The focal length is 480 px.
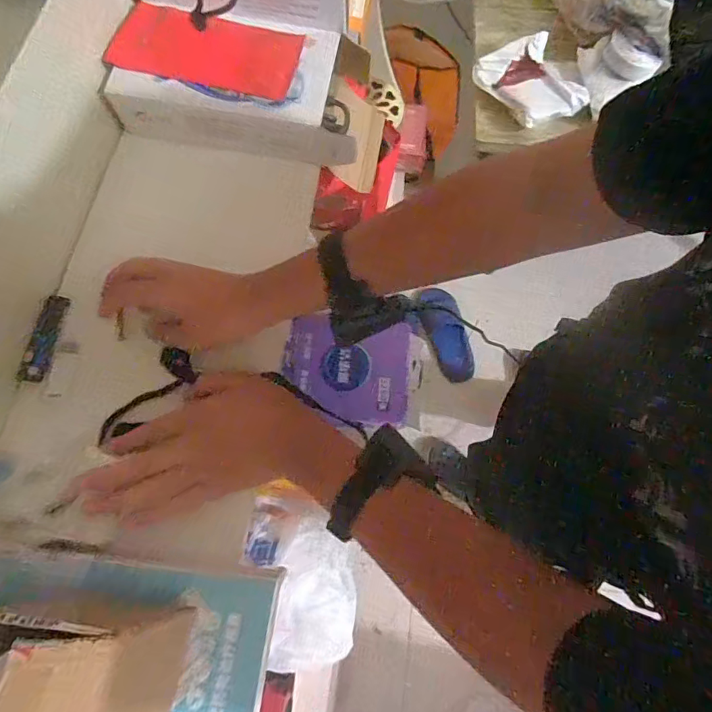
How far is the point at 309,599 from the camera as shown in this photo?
67.0 cm

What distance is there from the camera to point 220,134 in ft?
1.680

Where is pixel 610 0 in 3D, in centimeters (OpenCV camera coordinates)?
(40.0, -55.7, 65.7)

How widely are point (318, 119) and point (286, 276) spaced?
0.182m

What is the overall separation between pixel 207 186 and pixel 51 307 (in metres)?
0.195

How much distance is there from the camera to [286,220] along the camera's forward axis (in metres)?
0.545

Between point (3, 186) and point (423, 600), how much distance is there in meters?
0.504

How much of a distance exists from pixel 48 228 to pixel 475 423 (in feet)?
3.800

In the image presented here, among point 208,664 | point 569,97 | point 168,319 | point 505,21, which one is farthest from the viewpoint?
point 505,21

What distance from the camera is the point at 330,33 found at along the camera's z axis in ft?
1.627

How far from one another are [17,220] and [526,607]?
0.544 m

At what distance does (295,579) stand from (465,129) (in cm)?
72.9

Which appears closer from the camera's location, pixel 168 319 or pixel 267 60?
pixel 168 319

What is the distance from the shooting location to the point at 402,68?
1.045 m

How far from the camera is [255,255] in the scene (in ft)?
1.793

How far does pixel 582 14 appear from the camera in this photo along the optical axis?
2.317 ft

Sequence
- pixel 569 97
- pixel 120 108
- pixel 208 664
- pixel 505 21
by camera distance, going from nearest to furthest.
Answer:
1. pixel 208 664
2. pixel 120 108
3. pixel 569 97
4. pixel 505 21

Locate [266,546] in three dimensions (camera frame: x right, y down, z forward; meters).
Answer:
(-0.111, 0.239, 0.662)

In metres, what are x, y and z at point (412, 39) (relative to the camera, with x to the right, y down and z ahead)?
(0.130, -0.724, 1.007)

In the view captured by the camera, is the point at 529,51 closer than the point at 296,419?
No

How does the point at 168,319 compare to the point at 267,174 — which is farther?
the point at 267,174

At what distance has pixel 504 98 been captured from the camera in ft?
2.417

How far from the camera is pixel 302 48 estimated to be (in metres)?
0.493
